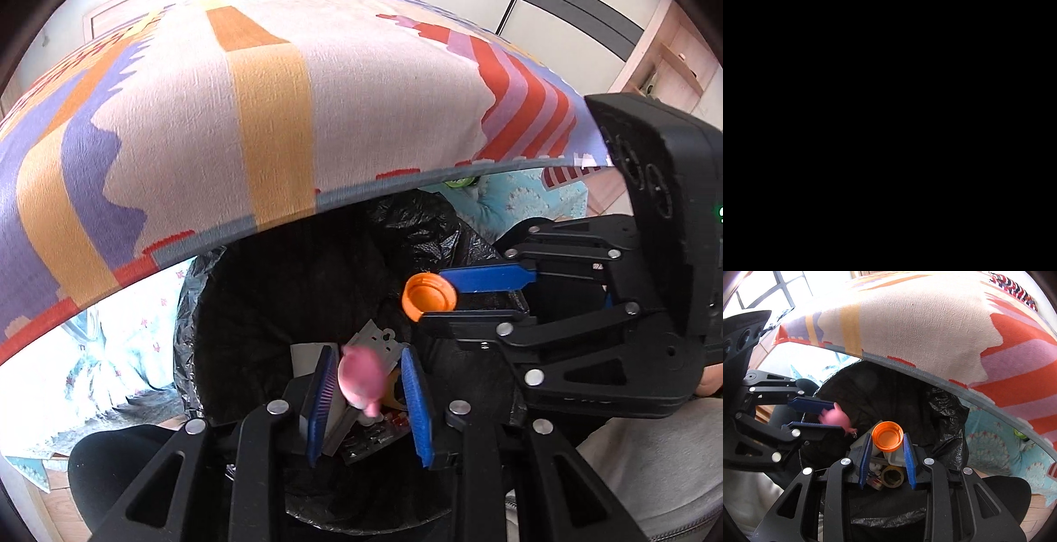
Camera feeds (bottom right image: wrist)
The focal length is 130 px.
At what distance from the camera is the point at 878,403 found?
25.3 centimetres

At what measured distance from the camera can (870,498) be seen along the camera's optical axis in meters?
0.179

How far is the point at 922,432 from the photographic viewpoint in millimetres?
251

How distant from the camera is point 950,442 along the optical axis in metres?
0.128

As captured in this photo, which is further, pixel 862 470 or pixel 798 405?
pixel 798 405

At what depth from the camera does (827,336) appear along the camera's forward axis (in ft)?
0.409

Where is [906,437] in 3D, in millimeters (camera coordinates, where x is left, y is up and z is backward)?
(-14, -26, -108)

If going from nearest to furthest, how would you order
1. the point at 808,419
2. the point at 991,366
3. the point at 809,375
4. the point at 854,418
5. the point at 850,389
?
the point at 991,366 → the point at 808,419 → the point at 850,389 → the point at 854,418 → the point at 809,375

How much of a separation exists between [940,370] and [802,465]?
8.27 inches

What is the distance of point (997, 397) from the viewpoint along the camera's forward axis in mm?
68

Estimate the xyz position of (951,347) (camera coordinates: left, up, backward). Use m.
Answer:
(-0.039, 0.039, -0.069)

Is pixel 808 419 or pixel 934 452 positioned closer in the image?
pixel 934 452

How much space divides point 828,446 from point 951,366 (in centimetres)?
23.0

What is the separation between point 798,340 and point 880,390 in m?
0.195

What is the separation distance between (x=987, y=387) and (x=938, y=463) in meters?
0.062

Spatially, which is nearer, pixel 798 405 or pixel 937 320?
pixel 937 320

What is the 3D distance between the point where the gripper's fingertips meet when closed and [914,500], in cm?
8.9

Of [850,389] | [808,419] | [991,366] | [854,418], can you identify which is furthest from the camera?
[854,418]

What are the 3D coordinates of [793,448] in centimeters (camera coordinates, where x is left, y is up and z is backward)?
(7.3, -3.1, -7.3)

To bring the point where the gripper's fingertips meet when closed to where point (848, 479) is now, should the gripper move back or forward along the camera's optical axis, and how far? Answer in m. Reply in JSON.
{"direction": "back", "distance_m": 0.064}

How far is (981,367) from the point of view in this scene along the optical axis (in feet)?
0.213

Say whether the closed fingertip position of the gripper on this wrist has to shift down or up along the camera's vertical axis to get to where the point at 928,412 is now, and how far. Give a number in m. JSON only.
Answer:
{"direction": "up", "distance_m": 0.031}

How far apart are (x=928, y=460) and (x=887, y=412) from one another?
0.193m

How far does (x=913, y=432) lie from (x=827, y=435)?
19.3 cm

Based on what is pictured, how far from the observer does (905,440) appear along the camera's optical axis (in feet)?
0.352

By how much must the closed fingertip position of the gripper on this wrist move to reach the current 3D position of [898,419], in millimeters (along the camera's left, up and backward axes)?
(-17, 12, -136)

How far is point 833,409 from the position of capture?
0.424ft
